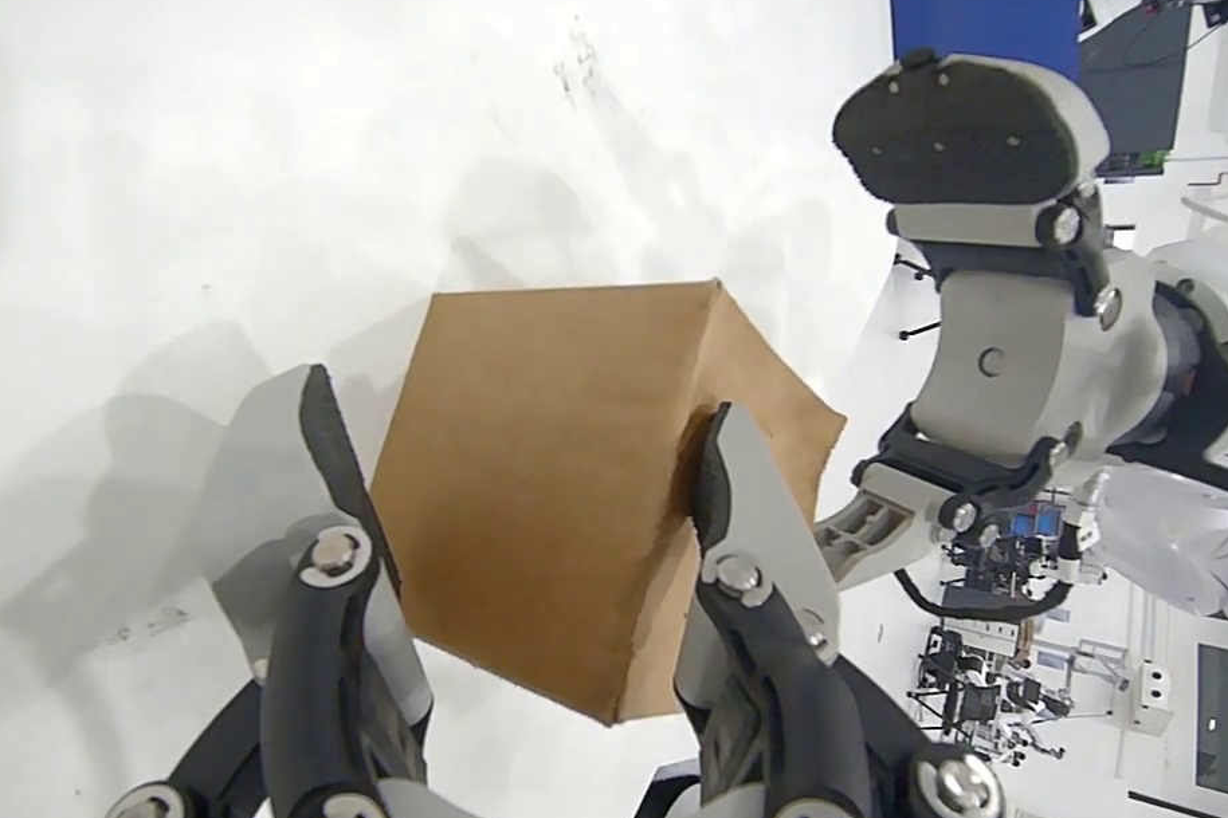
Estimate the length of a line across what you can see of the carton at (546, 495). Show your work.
Physical size ≈ 9.0 cm
Endpoints: (440, 648), (696, 282)
Size in the image = √((696 − 440)² + (648 − 282)²) = 447 px
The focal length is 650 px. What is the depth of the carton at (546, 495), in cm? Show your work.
Depth = focal length × physical size / size in the image = 650 × 9.0 / 447 = 13.1 cm
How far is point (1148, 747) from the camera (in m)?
5.167
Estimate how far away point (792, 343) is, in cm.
38.2
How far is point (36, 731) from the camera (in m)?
0.105
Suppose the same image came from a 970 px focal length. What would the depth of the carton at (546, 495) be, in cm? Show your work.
Depth = focal length × physical size / size in the image = 970 × 9.0 / 447 = 19.5 cm
